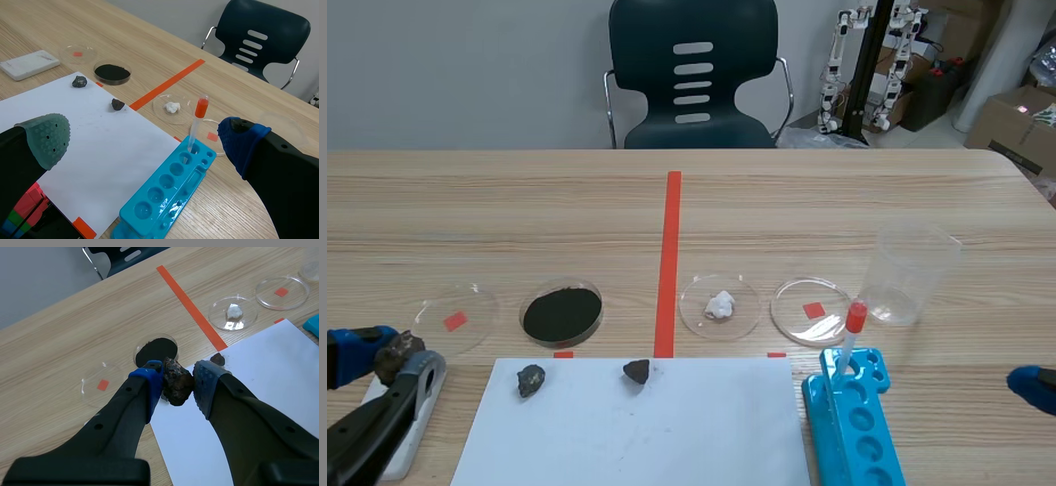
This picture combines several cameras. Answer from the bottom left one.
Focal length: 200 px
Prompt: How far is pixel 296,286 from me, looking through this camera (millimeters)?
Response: 376 mm.

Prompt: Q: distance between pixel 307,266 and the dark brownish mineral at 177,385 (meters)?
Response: 0.419 m.

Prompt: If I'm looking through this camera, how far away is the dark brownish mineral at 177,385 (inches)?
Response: 5.2 in.

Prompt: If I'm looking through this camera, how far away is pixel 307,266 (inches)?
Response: 14.7 in.

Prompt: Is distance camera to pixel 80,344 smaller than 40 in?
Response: Yes.

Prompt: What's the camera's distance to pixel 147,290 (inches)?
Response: 18.9 in.

